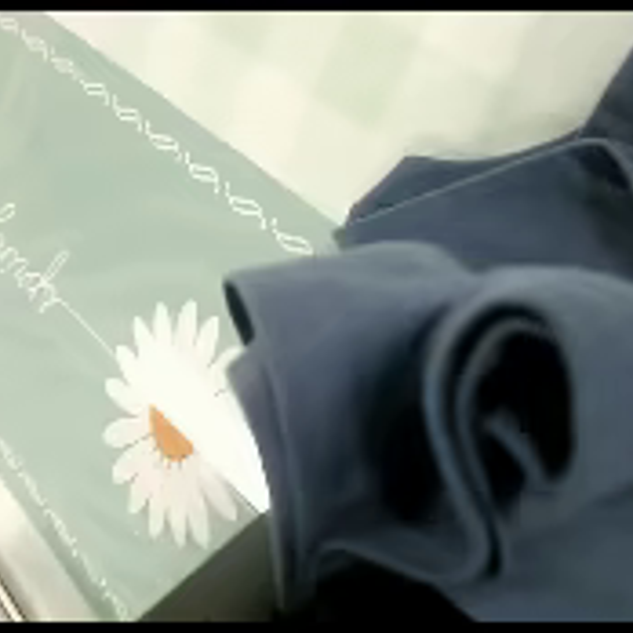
the surface at (1, 256) or the surface at (238, 190) farther away	the surface at (1, 256)
the surface at (67, 427) distance from viewpoint	0.500 m
the surface at (169, 56) range from camera	0.440 m
depth reading for the surface at (12, 281)	0.541 m
viewer distance to the surface at (231, 74)	0.409 m
